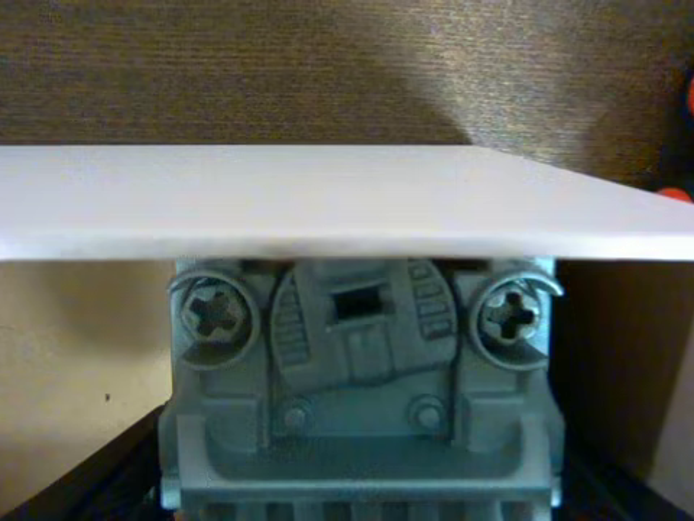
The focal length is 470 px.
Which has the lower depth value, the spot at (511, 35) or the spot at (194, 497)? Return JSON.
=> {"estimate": "spot at (194, 497)"}
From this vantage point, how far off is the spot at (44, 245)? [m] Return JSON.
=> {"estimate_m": 0.041}
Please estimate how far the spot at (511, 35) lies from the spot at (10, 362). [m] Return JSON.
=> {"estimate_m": 0.190}
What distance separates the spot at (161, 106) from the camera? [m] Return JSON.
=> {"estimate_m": 0.133}
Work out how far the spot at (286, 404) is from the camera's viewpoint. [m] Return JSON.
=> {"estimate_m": 0.069}
